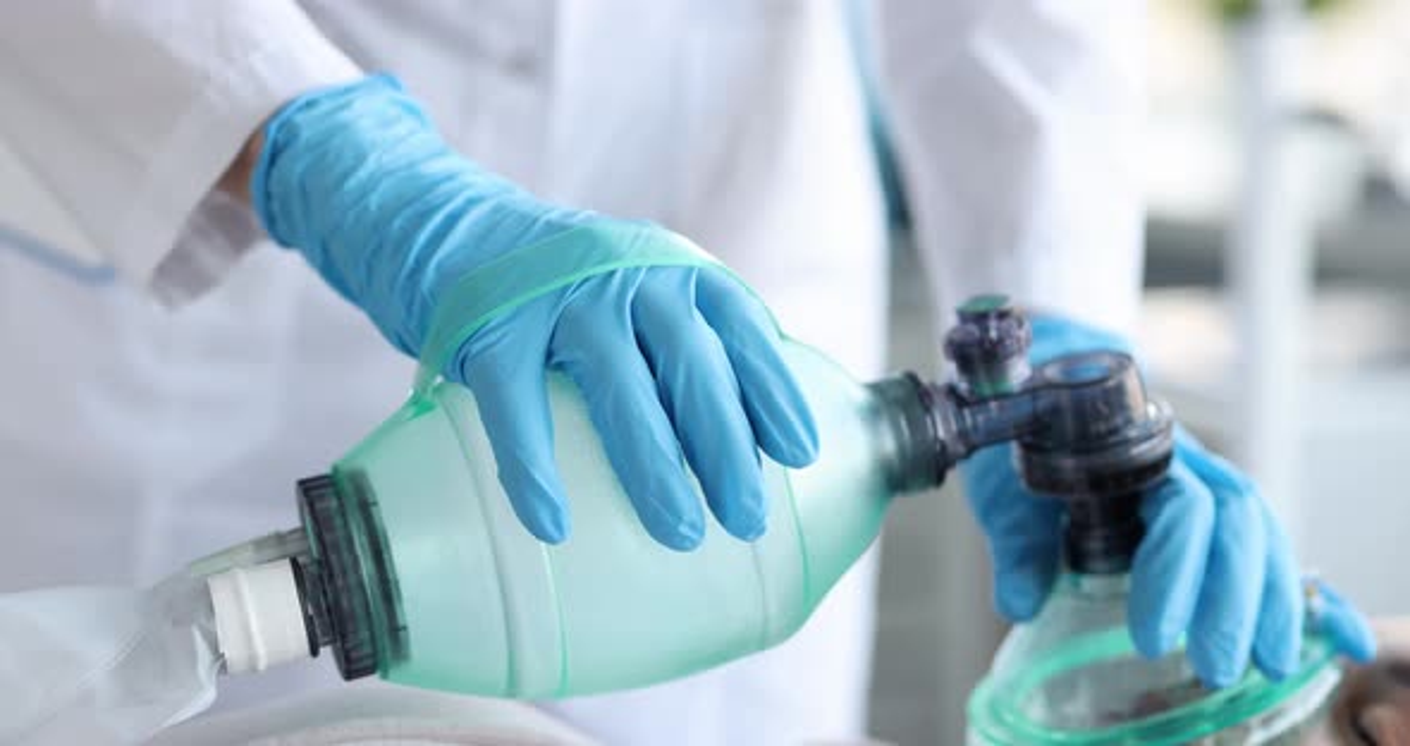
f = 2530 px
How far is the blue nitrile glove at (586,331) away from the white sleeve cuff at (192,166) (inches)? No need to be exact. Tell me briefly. Around 9 inches, point to point.
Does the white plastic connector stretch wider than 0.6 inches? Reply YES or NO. YES
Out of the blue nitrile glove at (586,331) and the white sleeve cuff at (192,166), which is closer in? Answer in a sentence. The blue nitrile glove is nearer.
